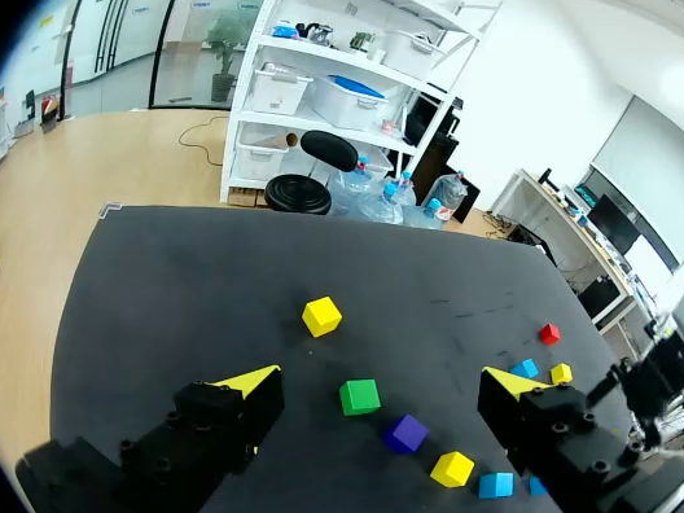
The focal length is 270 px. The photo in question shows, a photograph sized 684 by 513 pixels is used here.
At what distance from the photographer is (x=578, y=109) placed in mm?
1621

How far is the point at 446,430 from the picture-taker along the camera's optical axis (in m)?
0.26

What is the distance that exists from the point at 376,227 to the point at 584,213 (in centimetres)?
280.6

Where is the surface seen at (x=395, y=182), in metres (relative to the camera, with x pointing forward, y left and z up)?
(1.501, -0.299, 0.429)

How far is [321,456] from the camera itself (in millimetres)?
206

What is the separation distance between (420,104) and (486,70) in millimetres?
667

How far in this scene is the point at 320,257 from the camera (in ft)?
1.30

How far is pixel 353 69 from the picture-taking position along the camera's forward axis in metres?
1.48

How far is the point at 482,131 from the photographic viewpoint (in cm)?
195.8

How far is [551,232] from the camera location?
2417mm

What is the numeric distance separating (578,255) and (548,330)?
103.33 inches

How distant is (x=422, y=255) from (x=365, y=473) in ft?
1.24

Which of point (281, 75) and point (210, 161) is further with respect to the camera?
point (210, 161)

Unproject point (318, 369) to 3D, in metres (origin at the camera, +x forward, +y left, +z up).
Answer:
(0.274, 0.028, -0.120)

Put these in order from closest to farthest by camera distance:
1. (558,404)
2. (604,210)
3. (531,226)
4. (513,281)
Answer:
1. (558,404)
2. (513,281)
3. (604,210)
4. (531,226)

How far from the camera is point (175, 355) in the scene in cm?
22.9

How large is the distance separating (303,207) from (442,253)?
30.55 inches

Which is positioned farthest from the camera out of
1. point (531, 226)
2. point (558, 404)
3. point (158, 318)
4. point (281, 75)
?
point (531, 226)

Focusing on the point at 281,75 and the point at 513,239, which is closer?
the point at 281,75

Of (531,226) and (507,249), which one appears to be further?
(531,226)

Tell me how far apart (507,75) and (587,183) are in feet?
5.36

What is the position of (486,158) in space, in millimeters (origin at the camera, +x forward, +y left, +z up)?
(2176, -1313, 942)

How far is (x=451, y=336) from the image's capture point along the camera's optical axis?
1.197 ft
